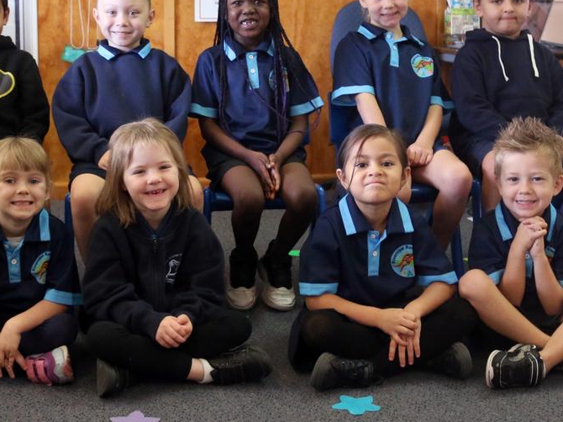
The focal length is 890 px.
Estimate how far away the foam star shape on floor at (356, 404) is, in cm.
183.1
